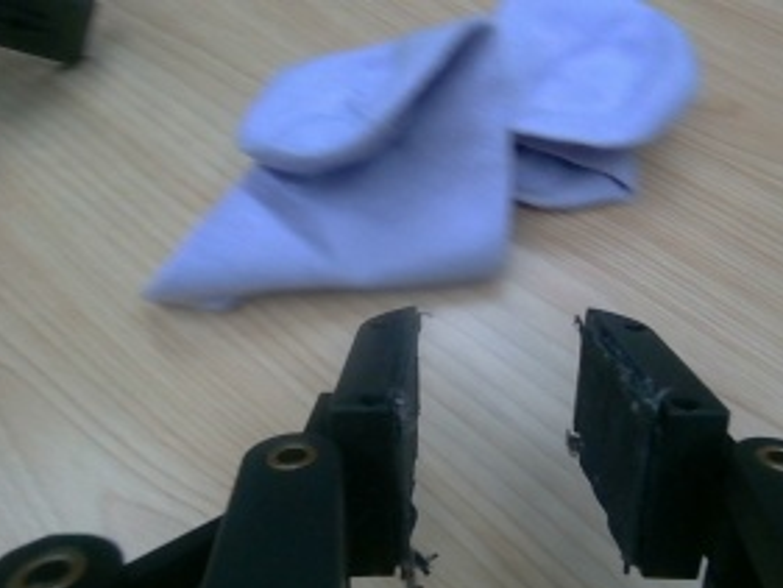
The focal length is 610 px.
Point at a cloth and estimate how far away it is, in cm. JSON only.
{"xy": [463, 118], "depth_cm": 18.1}
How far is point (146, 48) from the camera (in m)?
0.229
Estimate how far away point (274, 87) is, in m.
0.192
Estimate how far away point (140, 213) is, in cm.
19.4
